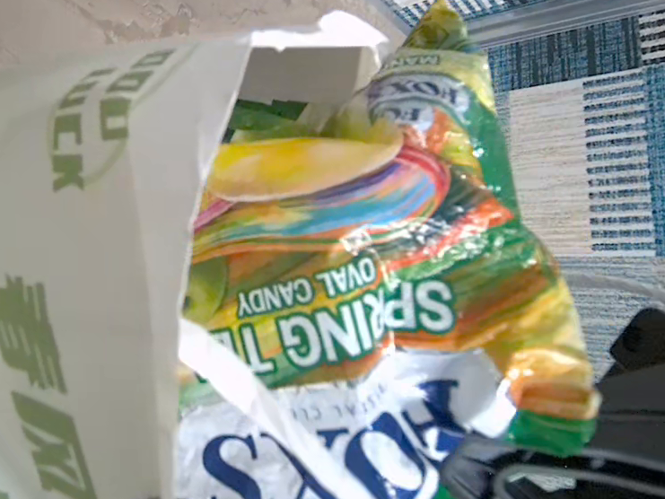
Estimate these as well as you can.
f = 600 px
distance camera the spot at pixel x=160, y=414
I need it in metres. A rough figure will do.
In this image, the depth of the spot at pixel x=160, y=414 is roughly 0.09 metres.
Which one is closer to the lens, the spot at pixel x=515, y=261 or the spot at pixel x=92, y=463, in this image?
Between the spot at pixel x=515, y=261 and the spot at pixel x=92, y=463, the one that comes first in depth is the spot at pixel x=92, y=463.
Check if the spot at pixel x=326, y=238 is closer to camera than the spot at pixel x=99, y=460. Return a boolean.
False
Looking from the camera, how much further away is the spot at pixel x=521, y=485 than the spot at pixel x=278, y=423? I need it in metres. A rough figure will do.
Depth-wise, the spot at pixel x=521, y=485 exceeds the spot at pixel x=278, y=423 by 0.04 metres.
